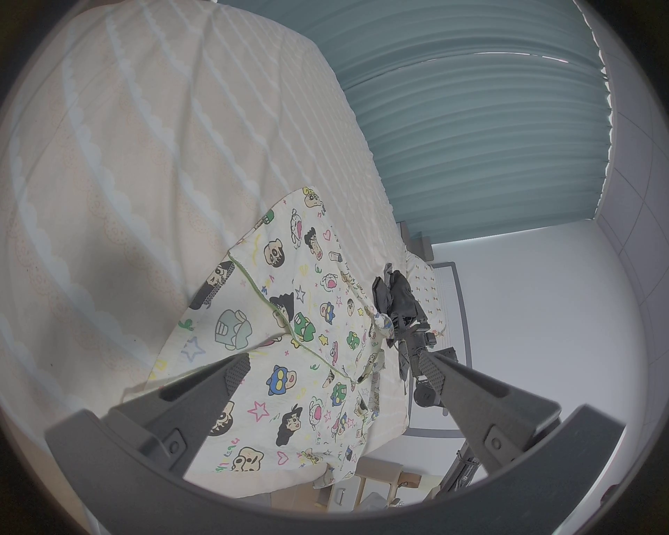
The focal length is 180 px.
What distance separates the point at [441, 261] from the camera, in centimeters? 172.5
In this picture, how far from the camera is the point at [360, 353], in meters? 0.434
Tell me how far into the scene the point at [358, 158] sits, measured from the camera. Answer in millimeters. 738
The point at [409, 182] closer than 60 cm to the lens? No.
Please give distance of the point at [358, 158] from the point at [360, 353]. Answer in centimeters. 77.9
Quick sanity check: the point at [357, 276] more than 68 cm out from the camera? No.
